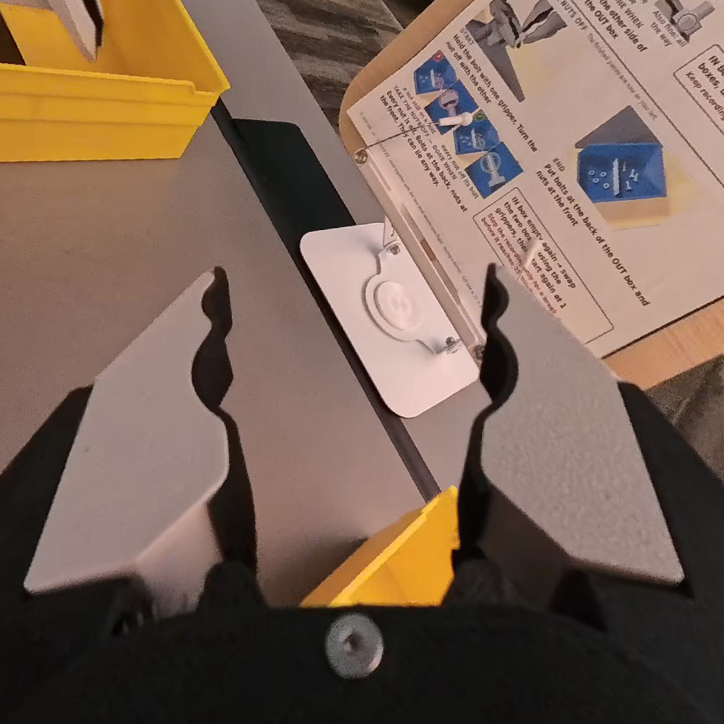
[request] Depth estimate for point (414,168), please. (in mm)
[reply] 383 millimetres.
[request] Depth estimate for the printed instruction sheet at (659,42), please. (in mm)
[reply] 300 millimetres.
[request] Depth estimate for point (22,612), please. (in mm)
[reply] 61 millimetres.
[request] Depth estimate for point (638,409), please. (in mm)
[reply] 85 millimetres.
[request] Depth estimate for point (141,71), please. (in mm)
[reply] 463 millimetres.
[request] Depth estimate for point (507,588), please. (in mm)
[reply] 74 millimetres.
